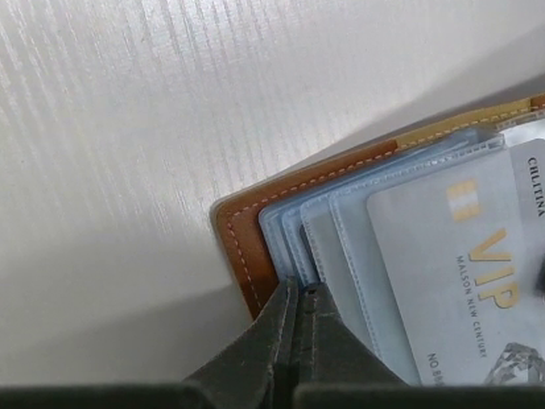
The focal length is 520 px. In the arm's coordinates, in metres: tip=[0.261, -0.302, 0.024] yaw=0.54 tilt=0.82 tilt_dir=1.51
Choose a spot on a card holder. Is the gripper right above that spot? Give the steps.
Card holder: pixel (238, 213)
Spot straight below the gripper: (293, 285)
Error right in the picture: about -0.017 m
Error up in the picture: about 0.024 m
Picture right, in the arm's axes = (cos(yaw), sin(yaw)) = (cos(0.54), sin(0.54)) = (0.858, 0.514)
Picture up, in the arm's axes = (-sin(yaw), cos(yaw)) = (-0.514, 0.858)
Move = error right * picture right + error up * picture up = -0.017 * (0.858, 0.514) + 0.024 * (-0.514, 0.858) = (-0.027, 0.012) m
Goal = tip + move = (0.261, -0.302) + (-0.027, 0.012) = (0.234, -0.290) m
Length of the move = sqrt((-0.027)^2 + 0.012^2) = 0.030 m
Lined up (within 0.02 m)? 0.030 >= 0.02, so no
